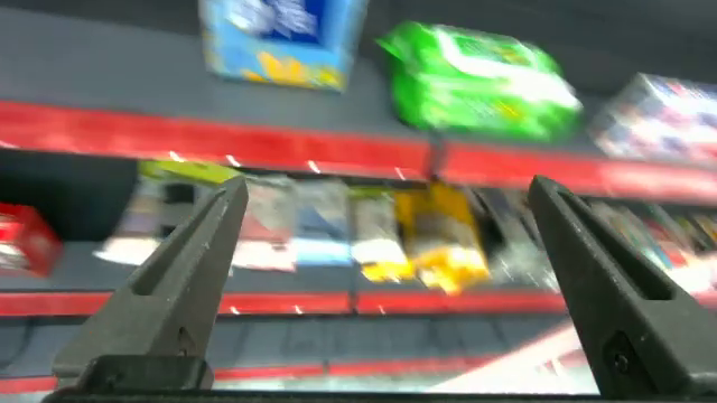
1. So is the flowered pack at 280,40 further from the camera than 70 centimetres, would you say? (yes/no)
no
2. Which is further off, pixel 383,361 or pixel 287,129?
It would be pixel 383,361.
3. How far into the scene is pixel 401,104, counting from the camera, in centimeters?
Roughly 39.9 centimetres from the viewpoint.
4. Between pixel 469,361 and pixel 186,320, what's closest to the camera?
It looks like pixel 186,320 is nearer.
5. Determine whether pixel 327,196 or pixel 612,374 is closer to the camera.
Pixel 612,374 is closer.
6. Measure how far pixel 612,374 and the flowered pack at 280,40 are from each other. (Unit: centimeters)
Close to 36.1 centimetres.
